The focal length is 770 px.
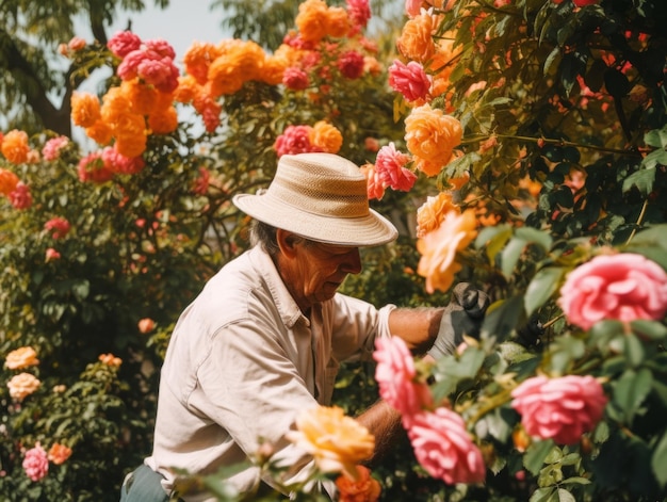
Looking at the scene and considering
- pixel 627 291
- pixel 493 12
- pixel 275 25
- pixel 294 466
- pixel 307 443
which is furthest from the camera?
pixel 275 25

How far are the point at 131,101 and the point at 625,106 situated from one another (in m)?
2.16

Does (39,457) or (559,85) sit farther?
(39,457)

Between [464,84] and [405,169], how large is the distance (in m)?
0.28

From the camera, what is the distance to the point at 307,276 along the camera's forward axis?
1.96 metres

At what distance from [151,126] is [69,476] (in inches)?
64.5

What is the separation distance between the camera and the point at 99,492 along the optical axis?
353cm

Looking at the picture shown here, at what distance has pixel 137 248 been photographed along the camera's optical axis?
395 cm

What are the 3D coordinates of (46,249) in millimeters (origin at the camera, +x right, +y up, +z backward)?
(-1395, 5, -3764)

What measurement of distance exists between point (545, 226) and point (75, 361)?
8.26 feet

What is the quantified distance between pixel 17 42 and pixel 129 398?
3810 mm

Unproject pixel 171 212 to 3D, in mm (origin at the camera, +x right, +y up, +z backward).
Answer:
(-811, 192, -3869)

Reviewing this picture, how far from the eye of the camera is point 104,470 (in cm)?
358

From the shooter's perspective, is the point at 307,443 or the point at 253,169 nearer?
the point at 307,443

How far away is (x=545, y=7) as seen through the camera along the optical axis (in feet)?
5.74

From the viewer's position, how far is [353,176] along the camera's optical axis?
197 cm

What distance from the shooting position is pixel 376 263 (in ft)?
11.3

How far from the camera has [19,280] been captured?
376 centimetres

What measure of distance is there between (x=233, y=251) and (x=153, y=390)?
82 centimetres

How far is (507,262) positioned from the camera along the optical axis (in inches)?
36.3

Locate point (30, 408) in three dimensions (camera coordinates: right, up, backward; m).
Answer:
(-1.40, -0.73, -3.59)

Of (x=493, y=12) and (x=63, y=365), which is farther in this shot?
(x=63, y=365)

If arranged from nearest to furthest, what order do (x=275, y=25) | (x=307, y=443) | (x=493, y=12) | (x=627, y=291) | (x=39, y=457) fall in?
(x=627, y=291), (x=307, y=443), (x=493, y=12), (x=39, y=457), (x=275, y=25)
